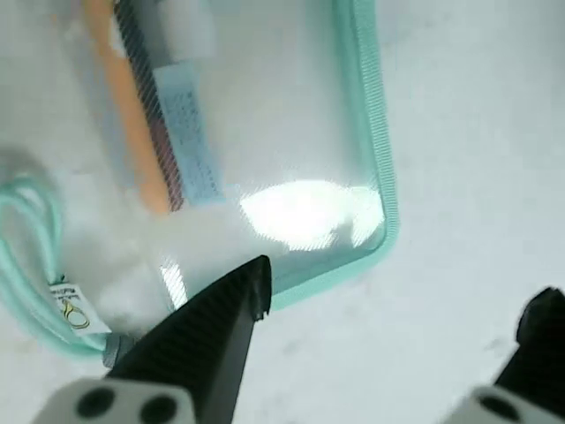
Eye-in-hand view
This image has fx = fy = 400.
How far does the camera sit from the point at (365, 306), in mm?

248 millimeters.

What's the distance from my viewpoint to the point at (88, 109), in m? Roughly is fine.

0.17 meters.

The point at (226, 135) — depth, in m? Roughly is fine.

0.19 meters.

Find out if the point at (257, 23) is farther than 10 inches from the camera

No.

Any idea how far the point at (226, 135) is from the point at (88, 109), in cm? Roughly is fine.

6 centimeters.

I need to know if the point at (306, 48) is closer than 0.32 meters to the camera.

Yes.

